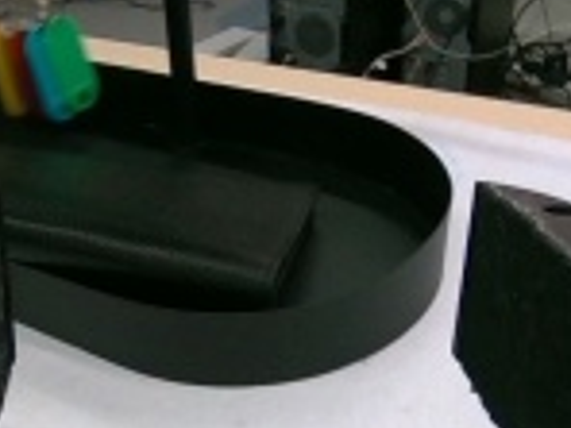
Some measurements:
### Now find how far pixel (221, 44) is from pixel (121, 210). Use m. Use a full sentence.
As the crow flies, pixel (121, 210) to pixel (221, 44) is 1.697 meters.

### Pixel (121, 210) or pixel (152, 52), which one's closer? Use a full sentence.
Comparing pixel (152, 52) with pixel (121, 210), the nearer to the camera is pixel (121, 210).

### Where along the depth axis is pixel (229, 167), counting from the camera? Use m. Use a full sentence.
The distance from the camera to pixel (229, 167) is 0.393 meters.

